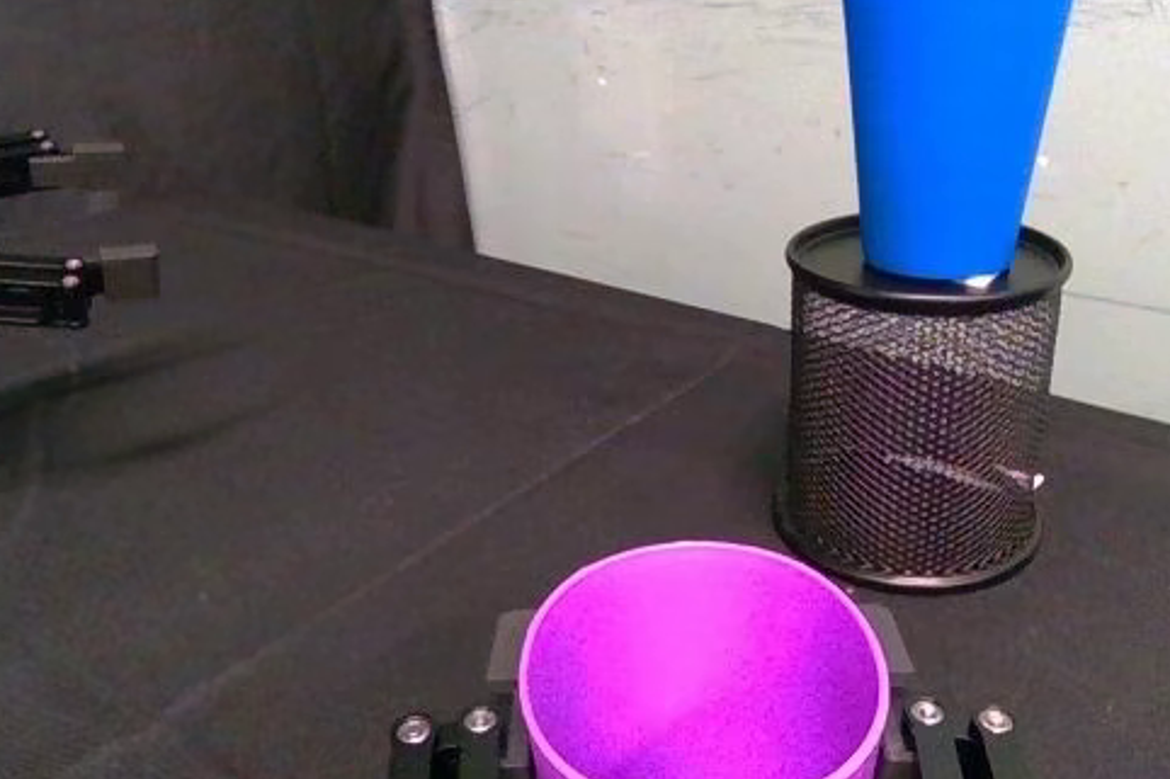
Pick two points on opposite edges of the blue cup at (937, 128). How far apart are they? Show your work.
True size: about 5.1 cm
Opposite edges: (853, 128), (1044, 128)
Apparent size = 1044 - 853 = 191 px
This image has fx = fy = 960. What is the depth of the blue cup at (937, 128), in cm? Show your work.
Distance = focal length * true size / apparent size = 960 * 5.1 / 191 = 25.6 cm
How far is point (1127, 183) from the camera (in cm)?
61.4
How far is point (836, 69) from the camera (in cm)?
72.5
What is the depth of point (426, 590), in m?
0.30
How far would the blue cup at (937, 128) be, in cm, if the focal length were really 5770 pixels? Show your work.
Distance = focal length * true size / apparent size = 5770 * 5.1 / 191 = 154.1 cm
